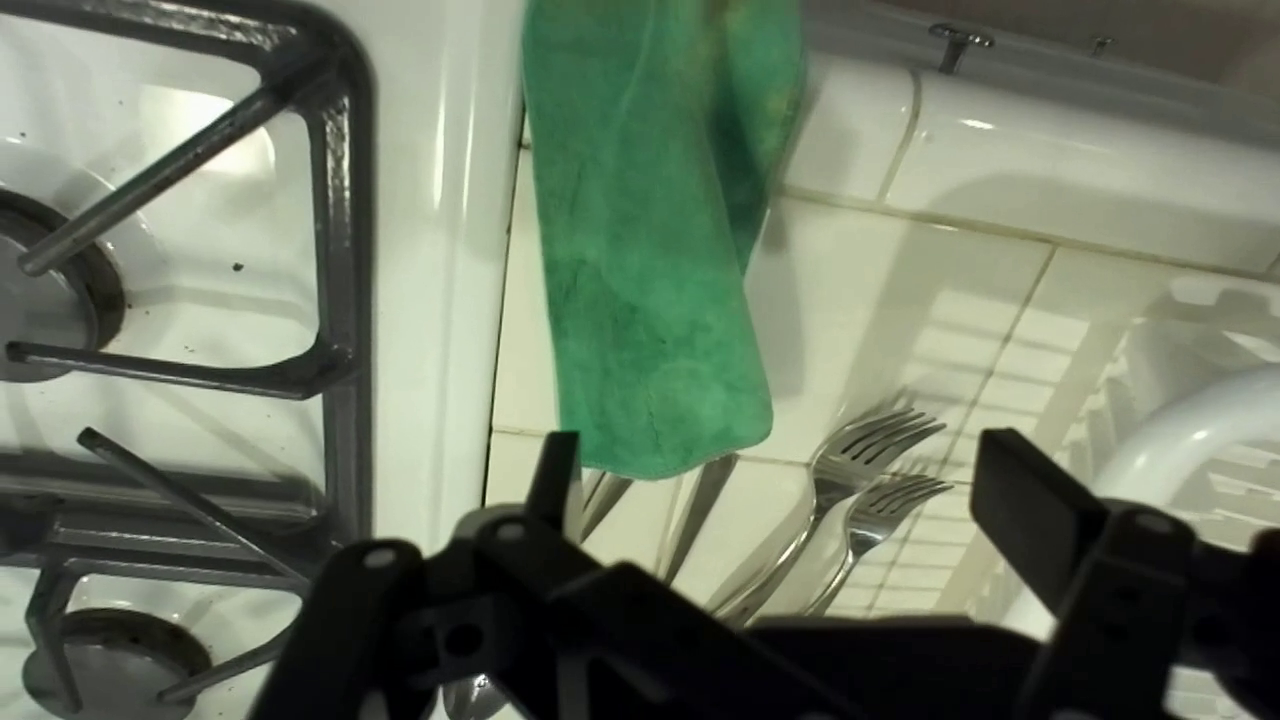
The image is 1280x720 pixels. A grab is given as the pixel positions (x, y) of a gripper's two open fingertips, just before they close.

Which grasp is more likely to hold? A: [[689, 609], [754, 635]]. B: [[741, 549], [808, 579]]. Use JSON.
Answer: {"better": "B", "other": "misses"}

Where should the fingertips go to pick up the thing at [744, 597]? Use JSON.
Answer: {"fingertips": [[746, 549], [805, 577]]}

